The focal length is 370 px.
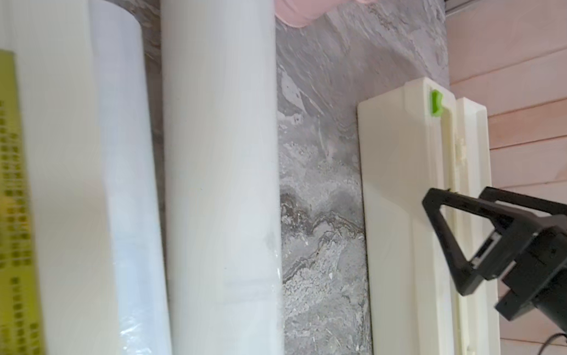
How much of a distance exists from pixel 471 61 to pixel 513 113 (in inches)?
4.58

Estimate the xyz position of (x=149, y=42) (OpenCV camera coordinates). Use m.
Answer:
(-0.081, -0.074, 0.238)

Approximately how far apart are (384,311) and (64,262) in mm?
331

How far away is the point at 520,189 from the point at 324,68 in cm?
46.8

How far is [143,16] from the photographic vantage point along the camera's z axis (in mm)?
238

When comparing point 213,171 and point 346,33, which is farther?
point 346,33

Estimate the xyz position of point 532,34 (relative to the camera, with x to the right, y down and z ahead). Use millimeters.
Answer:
(404, -211, 636)

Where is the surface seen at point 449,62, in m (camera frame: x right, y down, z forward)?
(0.309, -0.193, 0.722)

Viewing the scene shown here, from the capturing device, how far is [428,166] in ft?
1.152

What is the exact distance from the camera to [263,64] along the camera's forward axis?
0.225 meters

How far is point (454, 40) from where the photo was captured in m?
0.715

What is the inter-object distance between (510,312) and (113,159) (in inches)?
10.21

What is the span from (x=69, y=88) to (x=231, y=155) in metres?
0.096

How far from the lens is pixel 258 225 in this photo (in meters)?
0.205

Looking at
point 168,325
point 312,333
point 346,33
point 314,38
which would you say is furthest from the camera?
point 346,33

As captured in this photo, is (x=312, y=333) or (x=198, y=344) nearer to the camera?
(x=198, y=344)

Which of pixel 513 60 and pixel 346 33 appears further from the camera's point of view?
pixel 513 60

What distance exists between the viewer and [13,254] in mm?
99

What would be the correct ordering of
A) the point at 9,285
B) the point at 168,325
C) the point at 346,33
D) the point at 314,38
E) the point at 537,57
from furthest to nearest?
the point at 537,57
the point at 346,33
the point at 314,38
the point at 168,325
the point at 9,285

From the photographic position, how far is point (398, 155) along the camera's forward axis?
0.367 metres

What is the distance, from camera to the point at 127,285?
16.1cm

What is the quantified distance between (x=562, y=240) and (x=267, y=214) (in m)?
0.183

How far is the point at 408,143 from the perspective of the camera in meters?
0.363
